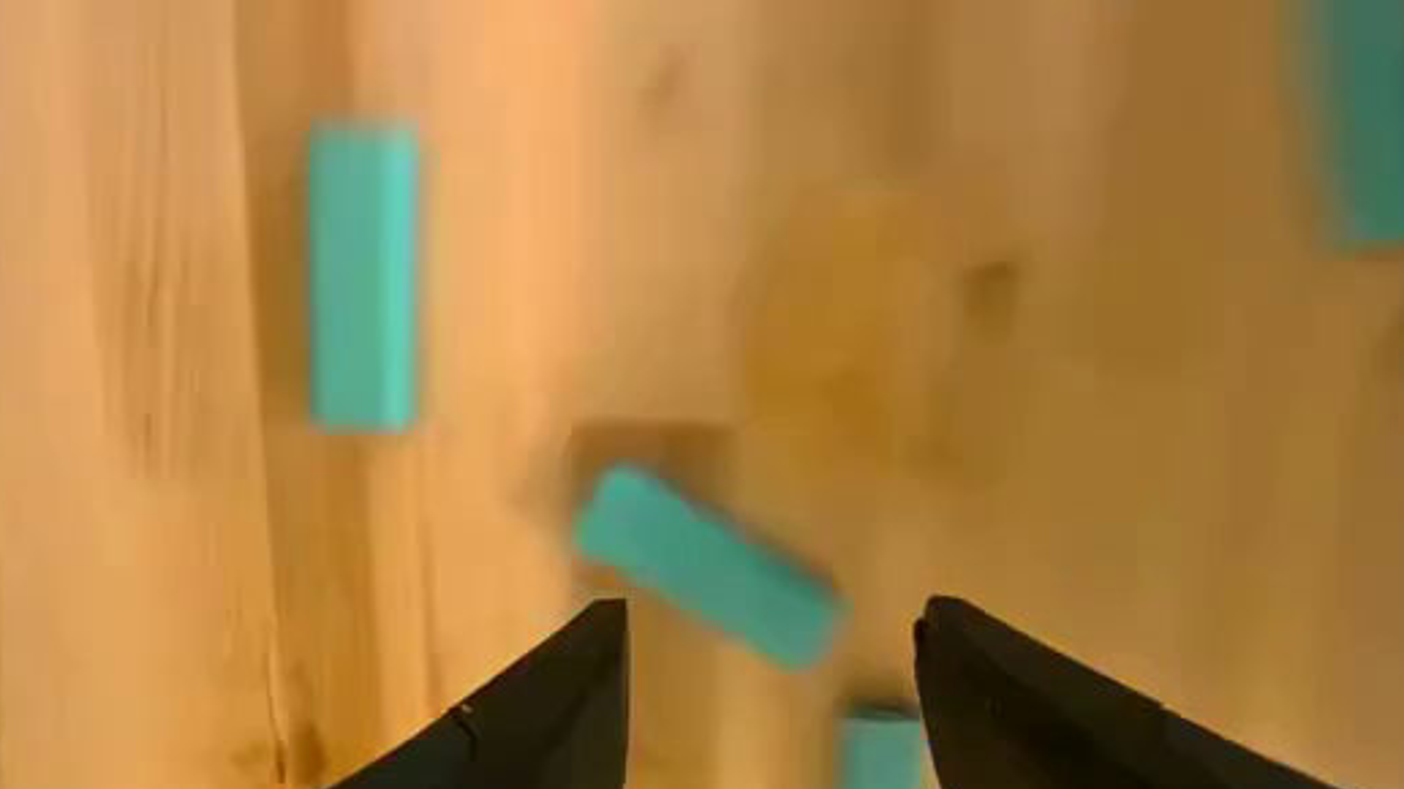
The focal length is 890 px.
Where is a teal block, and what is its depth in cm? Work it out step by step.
Position in the image: (651, 534)
Edges: (590, 499), (830, 633)
Size in pixels = sqrt((830 - 590)**2 + (633 - 499)**2) = 275 px
Physical size ~ 8.0 cm
Distance = focal length * physical size / size in pixels = 890 * 8.0 / 275 = 25.9 cm
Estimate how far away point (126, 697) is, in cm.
26.7
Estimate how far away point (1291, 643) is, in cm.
26.9
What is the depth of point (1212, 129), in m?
0.244
